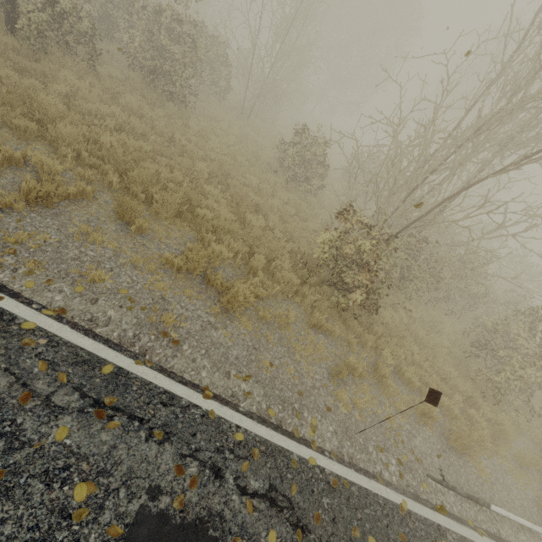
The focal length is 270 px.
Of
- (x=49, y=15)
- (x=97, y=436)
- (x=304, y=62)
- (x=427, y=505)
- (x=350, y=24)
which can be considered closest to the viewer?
(x=97, y=436)

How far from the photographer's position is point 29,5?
7.91 meters

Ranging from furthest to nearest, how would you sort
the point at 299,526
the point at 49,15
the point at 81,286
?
the point at 49,15
the point at 81,286
the point at 299,526

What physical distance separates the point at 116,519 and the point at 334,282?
20.8 feet

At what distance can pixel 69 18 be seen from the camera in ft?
29.1

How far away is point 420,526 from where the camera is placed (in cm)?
441

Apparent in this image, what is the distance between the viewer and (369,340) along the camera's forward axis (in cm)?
726

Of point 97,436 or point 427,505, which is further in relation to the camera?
point 427,505

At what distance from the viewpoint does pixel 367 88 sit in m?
32.5

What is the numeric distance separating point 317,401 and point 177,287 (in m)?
3.54

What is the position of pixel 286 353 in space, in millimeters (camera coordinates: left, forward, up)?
(-330, 5707, -1739)

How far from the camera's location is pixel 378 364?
676cm

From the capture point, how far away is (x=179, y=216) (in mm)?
7320

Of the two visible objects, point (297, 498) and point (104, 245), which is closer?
point (297, 498)

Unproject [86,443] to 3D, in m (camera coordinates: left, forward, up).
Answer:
(2.04, 2.99, -1.90)

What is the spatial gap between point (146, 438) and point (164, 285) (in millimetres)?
2593

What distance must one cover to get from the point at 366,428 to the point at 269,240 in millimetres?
5620

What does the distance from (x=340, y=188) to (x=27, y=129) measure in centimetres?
1515

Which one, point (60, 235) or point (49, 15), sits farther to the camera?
point (49, 15)

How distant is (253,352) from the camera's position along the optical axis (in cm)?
528

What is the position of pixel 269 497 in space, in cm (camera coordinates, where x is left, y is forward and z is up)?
(2, 356, -298)

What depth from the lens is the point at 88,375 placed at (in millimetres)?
3465

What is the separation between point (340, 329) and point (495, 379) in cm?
490
